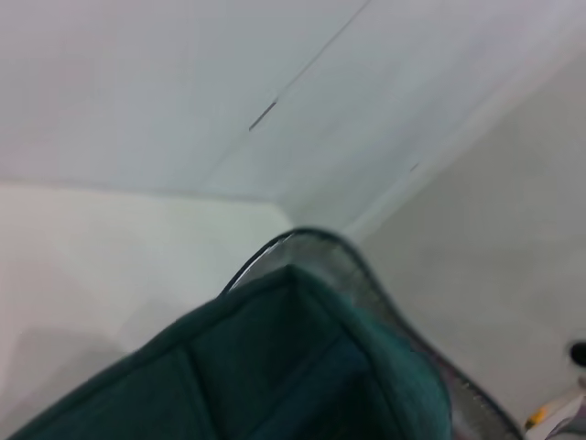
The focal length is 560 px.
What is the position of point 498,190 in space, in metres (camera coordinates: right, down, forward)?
(0.519, -0.080, 1.381)

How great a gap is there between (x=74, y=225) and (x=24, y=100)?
0.390 feet

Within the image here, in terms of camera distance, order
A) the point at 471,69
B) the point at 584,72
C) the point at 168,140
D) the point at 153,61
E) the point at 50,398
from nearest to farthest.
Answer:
the point at 50,398, the point at 153,61, the point at 168,140, the point at 471,69, the point at 584,72

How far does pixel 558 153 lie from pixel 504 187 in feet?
0.460

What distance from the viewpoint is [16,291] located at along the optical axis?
0.367m

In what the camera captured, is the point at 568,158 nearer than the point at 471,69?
No

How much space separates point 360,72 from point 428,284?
0.924 metres

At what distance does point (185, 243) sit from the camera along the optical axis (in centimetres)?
57.3

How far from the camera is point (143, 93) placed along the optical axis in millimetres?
445

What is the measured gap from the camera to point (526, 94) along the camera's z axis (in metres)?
1.306

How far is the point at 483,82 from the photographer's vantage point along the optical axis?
1.002 meters

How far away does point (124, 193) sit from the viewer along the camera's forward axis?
549mm

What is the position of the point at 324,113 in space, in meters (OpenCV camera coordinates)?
(0.047, -0.137, 0.699)

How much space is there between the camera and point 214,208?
684 mm

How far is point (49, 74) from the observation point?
1.207 feet

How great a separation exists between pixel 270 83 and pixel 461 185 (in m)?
0.965

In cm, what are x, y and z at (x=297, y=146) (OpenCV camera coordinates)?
(1.3, -10.1, 73.2)

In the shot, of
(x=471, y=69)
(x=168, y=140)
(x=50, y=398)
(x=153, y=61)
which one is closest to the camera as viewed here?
(x=50, y=398)

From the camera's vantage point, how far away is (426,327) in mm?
1486

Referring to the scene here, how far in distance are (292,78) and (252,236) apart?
0.721 feet

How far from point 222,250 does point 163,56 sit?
25.5cm

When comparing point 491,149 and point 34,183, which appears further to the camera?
point 491,149

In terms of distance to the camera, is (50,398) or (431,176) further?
(431,176)
